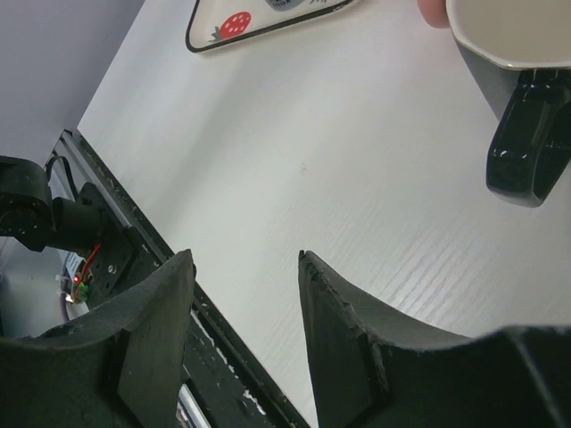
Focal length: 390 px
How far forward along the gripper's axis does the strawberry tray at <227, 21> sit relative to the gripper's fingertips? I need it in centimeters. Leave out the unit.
38.2
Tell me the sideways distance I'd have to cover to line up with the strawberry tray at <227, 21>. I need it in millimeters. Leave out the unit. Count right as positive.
-23
